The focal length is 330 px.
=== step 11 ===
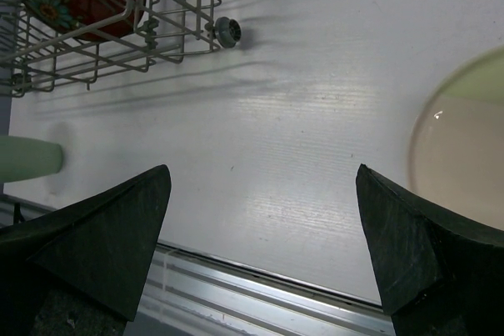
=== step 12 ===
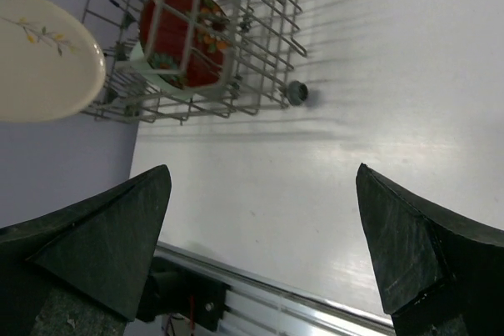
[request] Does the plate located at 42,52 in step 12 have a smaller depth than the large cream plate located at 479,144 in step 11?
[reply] no
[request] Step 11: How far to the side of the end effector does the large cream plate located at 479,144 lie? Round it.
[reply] right 0.18 metres
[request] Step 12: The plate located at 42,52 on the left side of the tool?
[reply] yes
